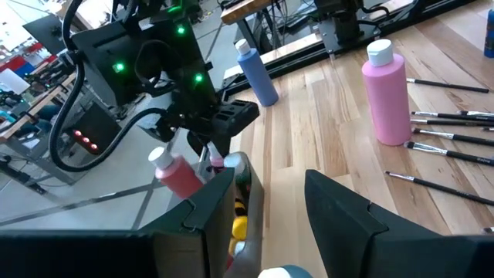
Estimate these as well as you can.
Q: Suppose the image is rotated 180 degrees. Which of the small red bottle @ x=175, y=174 or the white cap @ x=380, y=49 would end up nearer the top edge?
A: The small red bottle
Q: Looking at this photo, which side of the small red bottle @ x=175, y=174 holds the white cap @ x=380, y=49, right or left?
A: Right
Q: Suppose a calibration error shifted a marker from the white cap @ x=380, y=49 to the small red bottle @ x=175, y=174. In which direction is the shift, left or right?
A: Left
